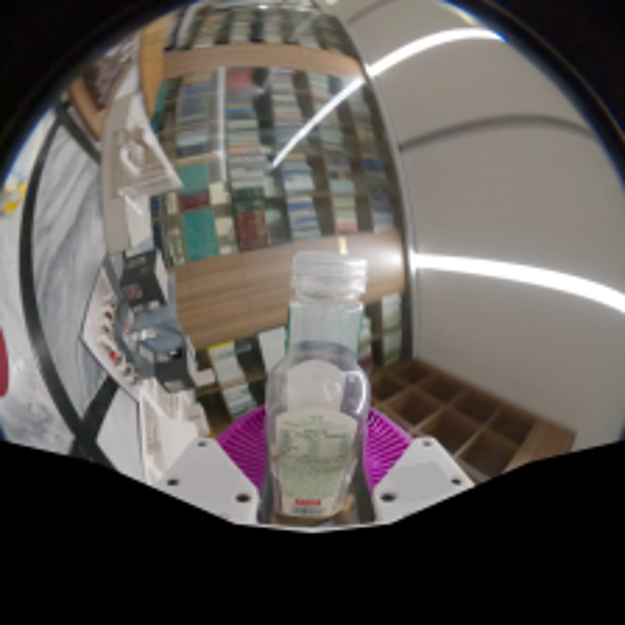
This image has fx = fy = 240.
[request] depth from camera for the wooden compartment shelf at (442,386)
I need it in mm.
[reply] 2728 mm
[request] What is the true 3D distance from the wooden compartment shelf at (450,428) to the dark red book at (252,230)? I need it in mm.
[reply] 2849 mm
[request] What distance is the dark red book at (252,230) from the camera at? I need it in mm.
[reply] 2044 mm
